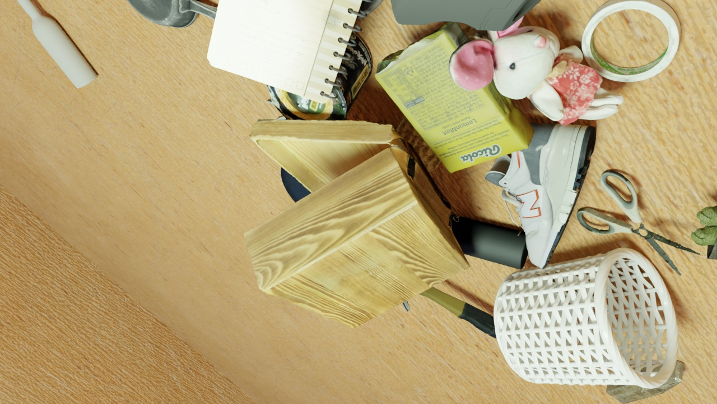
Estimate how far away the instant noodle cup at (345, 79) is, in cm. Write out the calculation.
Edges: (275, 107), (369, 49)
True size across the line of sight ≈ 15.9 cm
Apparent size = sqrt((369 - 275)^2 + (107 - 49)^2) = 110 px
Focal length ≈ 510 px
Distance = focal length * true size / apparent size = 510 * 15.9 / 110 = 73.7 cm
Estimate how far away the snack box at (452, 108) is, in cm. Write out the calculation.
Edges: (411, 44), (495, 158)
True size across the line of sight ≈ 17.5 cm
Apparent size = sqrt((495 - 411)^2 + (158 - 44)^2) = 142 px
Distance = focal length * true size / apparent size = 510 * 17.5 / 142 = 62.9 cm
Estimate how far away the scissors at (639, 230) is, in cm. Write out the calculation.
Edges: (609, 170), (697, 254)
True size across the line of sight ≈ 16.5 cm
Apparent size = sqrt((697 - 609)^2 + (254 - 170)^2) = 122 px
Distance = focal length * true size / apparent size = 510 * 16.5 / 122 = 69.0 cm
